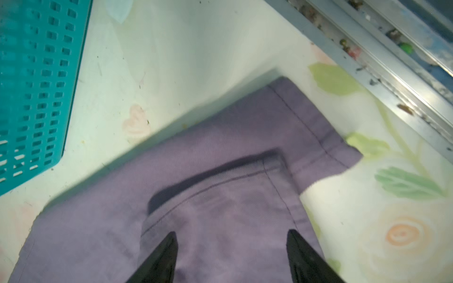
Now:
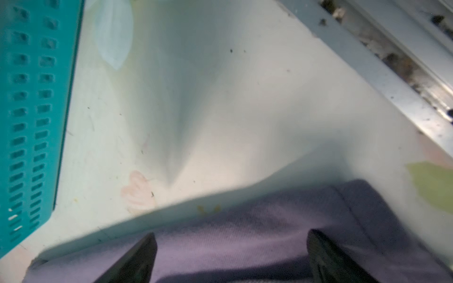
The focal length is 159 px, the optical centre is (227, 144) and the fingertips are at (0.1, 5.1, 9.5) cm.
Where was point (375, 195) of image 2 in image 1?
[295, 87]
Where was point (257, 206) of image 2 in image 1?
[223, 114]
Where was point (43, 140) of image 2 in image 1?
[60, 91]
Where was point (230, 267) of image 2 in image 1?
[206, 170]
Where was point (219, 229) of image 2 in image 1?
[197, 140]
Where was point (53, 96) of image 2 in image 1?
[70, 55]
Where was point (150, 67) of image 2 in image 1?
[146, 18]
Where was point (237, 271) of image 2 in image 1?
[210, 171]
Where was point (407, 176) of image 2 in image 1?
[309, 73]
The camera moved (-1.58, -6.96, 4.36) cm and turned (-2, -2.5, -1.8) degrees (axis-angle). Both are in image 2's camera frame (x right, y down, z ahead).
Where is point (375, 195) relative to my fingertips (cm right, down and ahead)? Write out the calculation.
Same point in image 1: (295, 87)
Lens distortion: small, but non-square pixels can throw off triangulation
Depth ≈ 8.3 cm
Right of the camera ≈ 7.8 cm
Down from the camera ≈ 2.5 cm
From the fingertips = (right, down, depth) - fingertips = (7.8, 2.5, 8.3) - (0.1, 5.1, 9.5) = (7.7, -2.6, -1.2) cm
Would closing now pinch that exact spot? no
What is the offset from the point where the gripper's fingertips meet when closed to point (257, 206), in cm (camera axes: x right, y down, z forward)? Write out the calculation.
Same point in image 1: (223, 114)
Lens distortion: small
With the camera's turn undone = (223, 114) rotated by (2, 2.5, 1.8) degrees = (231, 108)
Parallax in y = 108 - 206 = -98 px
Pixels from centre = 108 - 144 = -36 px
Depth = (focal length × move down - pixels from centre × move ahead) / parallax = (159 × (-6.96) - (-36) × 4.36) / (-98) = (-1106.64 - (-156.96)) / (-98) = -949.68 / (-98) = 9.7 cm
Right of the camera ≈ 1.8 cm
Down from the camera ≈ 3.5 cm
From the fingertips = (right, down, depth) - fingertips = (1.8, 3.5, 9.7) - (0.1, 5.1, 9.5) = (1.7, -1.6, 0.2) cm
Would closing now pinch that exact spot? maybe
